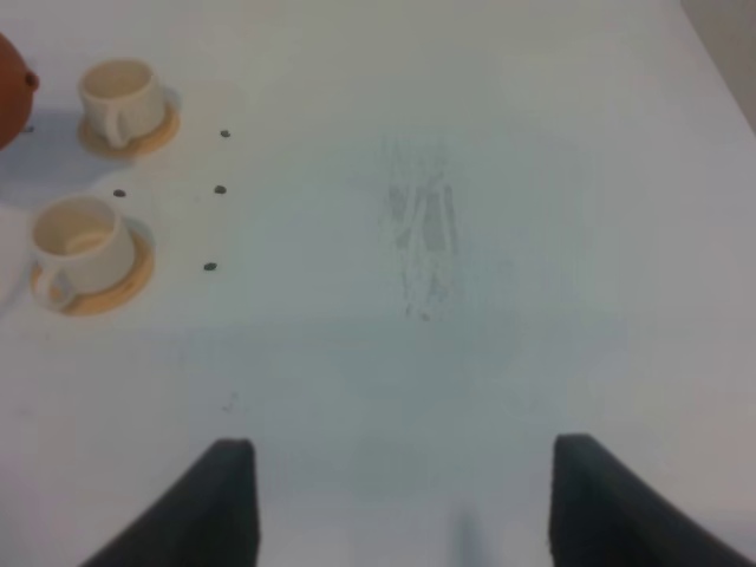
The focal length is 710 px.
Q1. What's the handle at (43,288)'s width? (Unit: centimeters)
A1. 2.1 centimeters

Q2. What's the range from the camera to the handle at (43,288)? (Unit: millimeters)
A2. 415 millimeters

